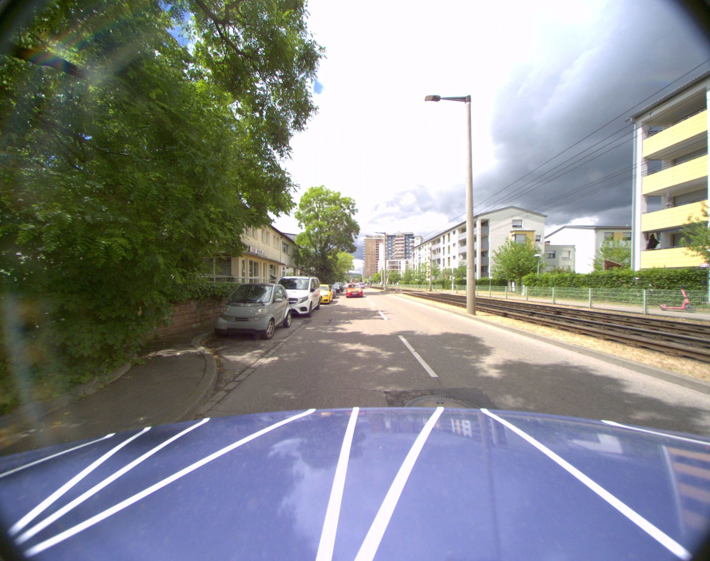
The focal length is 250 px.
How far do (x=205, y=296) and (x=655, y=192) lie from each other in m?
28.5

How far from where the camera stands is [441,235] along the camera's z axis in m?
62.9

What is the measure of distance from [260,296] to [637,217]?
88.3ft

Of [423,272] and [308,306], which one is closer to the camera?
[308,306]

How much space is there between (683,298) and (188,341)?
2015 cm

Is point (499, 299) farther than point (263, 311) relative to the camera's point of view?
Yes

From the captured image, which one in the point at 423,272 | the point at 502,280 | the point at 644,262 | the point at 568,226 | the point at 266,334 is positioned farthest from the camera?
the point at 423,272

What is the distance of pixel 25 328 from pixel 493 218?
51665 millimetres

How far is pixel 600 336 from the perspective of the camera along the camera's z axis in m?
8.36

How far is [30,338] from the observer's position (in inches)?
132

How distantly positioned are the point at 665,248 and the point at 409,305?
19.9 metres

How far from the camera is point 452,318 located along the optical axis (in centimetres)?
1093

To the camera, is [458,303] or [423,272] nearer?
[458,303]

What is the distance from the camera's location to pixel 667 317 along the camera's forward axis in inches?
439

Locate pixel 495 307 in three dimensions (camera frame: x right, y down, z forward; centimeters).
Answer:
(952, 167, 1713)

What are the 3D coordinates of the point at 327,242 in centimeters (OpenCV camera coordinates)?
(-385, -541, 3304)

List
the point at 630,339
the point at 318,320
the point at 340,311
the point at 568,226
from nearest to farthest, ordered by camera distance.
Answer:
the point at 630,339 < the point at 318,320 < the point at 340,311 < the point at 568,226

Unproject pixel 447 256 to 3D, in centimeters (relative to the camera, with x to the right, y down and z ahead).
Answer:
(2163, -646, 5940)

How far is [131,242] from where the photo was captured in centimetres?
264

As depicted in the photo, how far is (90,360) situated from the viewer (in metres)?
3.06

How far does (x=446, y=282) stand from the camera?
48932mm

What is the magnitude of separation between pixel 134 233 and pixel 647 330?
13711 millimetres

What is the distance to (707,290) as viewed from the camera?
12.9 meters
